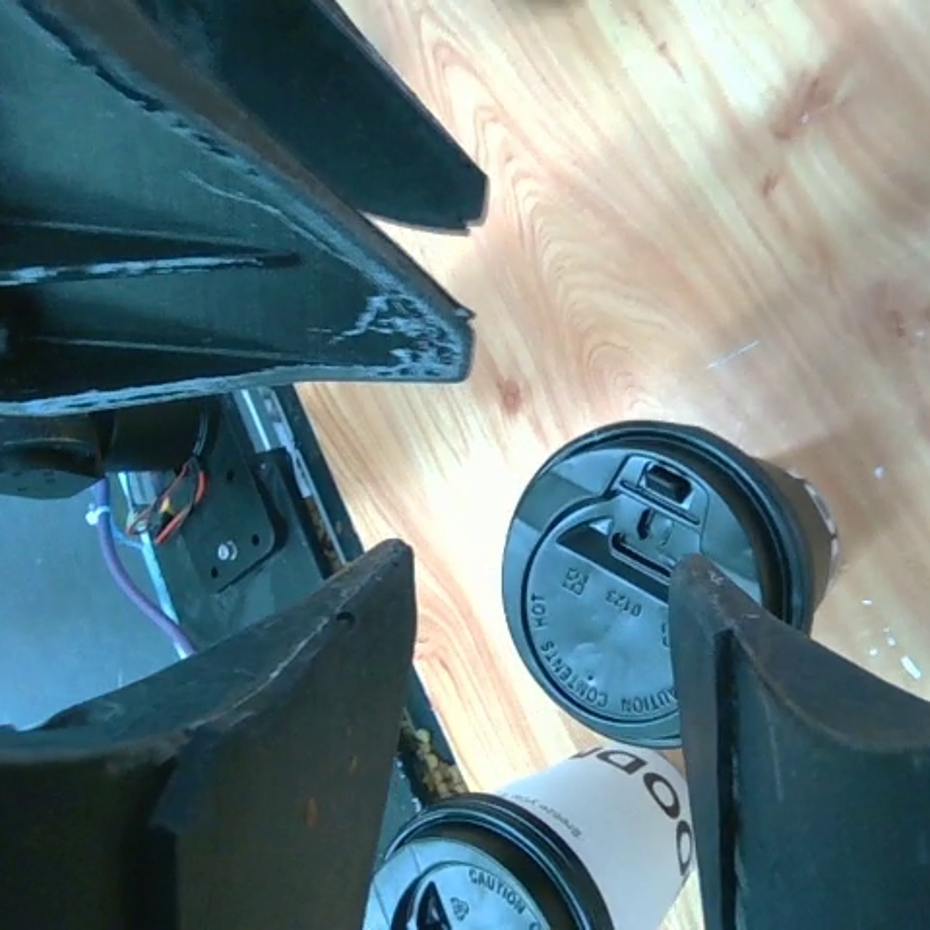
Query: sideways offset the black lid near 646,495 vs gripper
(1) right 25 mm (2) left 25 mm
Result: 1
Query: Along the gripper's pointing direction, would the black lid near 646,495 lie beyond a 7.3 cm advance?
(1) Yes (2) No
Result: 2
